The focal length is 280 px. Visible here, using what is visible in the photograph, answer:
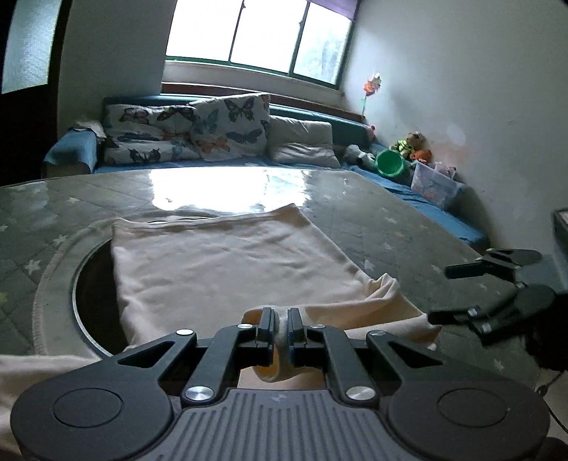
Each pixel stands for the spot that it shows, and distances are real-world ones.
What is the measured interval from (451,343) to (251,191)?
16.51 inches

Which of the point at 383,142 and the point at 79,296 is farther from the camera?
the point at 383,142

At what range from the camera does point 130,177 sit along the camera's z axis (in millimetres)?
477

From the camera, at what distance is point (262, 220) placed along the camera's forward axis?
420 millimetres

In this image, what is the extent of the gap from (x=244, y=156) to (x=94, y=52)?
1.384 meters

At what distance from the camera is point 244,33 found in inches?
90.59

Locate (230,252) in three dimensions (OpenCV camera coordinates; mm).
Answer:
(-67, 27, 341)

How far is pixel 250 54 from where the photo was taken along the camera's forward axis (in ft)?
8.109

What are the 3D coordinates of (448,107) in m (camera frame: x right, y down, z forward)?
(1.435, -1.099, 1.938)

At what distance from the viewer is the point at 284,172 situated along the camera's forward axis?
0.663m

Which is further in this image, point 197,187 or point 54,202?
point 197,187

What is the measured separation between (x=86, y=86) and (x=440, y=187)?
8.817ft

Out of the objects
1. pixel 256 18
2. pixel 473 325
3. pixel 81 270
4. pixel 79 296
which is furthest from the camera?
pixel 256 18

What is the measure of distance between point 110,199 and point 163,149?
127.0 cm

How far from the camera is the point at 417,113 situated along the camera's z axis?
7.328ft

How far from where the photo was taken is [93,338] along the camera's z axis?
0.186 m

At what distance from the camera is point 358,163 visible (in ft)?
7.677

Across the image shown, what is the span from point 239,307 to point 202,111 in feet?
5.692

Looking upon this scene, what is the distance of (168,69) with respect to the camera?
205.5 cm

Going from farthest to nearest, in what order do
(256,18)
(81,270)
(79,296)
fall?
(256,18)
(81,270)
(79,296)

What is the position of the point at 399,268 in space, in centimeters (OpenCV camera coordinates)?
(17.8, 5.7, 39.5)

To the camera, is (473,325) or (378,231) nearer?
(473,325)
